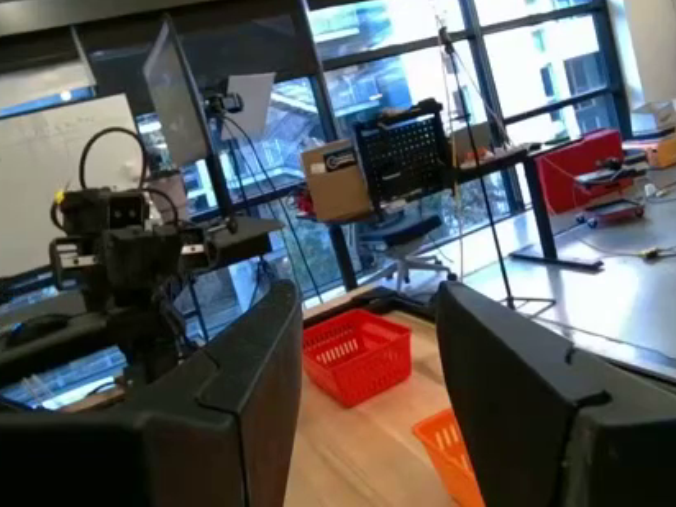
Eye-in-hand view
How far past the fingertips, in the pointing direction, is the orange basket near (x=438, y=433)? 23.8 cm
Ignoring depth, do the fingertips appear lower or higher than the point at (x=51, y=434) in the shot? Higher
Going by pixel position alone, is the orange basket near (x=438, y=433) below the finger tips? Yes
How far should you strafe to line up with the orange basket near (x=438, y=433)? Right 7.8 cm
